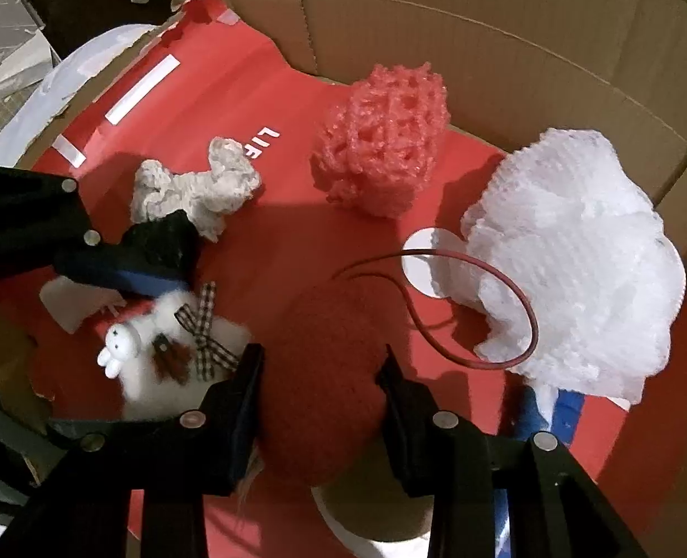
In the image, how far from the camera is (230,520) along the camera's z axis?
0.358 feet

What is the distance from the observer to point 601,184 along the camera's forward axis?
77mm

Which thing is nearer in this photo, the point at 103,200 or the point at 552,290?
the point at 552,290

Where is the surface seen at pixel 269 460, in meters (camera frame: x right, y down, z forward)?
(-0.019, 0.049, 0.082)

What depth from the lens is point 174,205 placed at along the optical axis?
13.7 centimetres

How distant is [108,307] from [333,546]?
157 millimetres

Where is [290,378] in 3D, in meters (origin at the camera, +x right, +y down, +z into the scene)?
(-0.014, 0.028, 0.091)

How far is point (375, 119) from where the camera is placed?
4.13 inches

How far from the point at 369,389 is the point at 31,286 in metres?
0.201

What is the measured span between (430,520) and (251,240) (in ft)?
0.468

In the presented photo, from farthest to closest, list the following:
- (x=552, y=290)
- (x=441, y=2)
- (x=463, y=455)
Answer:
(x=441, y=2)
(x=552, y=290)
(x=463, y=455)

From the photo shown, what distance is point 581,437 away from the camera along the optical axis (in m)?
0.110

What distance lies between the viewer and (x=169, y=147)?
0.173 metres

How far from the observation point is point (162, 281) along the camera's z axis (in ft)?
0.402

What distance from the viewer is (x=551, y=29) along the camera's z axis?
0.088 metres

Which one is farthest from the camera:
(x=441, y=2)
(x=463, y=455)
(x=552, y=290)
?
(x=441, y=2)

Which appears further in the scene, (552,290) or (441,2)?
(441,2)

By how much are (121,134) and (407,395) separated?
205mm

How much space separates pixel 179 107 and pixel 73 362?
0.160 m

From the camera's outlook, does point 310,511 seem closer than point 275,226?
Yes

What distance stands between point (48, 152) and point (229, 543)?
0.224 metres

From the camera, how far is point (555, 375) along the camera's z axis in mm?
92

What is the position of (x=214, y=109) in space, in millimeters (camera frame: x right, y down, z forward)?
(-78, -105, 182)
